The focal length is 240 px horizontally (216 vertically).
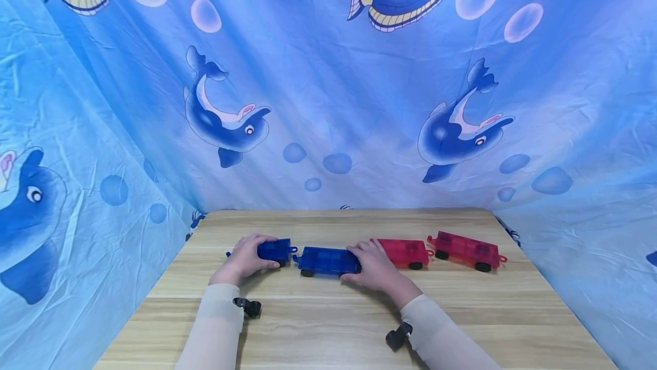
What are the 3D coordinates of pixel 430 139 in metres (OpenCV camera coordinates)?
(0.245, -0.127, 0.604)

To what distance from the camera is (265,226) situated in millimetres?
793

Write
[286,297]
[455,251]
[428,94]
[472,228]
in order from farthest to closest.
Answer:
[472,228]
[455,251]
[286,297]
[428,94]

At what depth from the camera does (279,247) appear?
672 millimetres

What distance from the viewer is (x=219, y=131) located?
65.9cm

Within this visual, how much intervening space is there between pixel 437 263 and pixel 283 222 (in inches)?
19.31

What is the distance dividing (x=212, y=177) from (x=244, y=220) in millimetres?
192

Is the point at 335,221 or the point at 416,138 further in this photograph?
the point at 335,221

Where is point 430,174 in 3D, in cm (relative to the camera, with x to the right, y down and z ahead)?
(27.9, -3.2, 68.9)

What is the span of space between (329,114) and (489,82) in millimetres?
360

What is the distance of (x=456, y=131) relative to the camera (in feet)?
1.948

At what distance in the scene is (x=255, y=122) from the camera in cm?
64.3

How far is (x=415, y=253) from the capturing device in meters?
0.650

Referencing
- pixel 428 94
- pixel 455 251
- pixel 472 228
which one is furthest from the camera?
pixel 472 228

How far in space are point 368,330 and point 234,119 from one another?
0.648 m

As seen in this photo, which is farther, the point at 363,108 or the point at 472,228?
the point at 472,228

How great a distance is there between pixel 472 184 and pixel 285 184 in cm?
57.6

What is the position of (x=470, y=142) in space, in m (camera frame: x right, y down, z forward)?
(0.353, -0.121, 0.619)

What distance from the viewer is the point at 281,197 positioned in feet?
2.751

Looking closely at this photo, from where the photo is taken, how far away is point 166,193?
693mm

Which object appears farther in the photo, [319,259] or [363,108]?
[319,259]

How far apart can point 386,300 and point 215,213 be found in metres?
0.666

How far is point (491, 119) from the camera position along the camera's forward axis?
579 mm
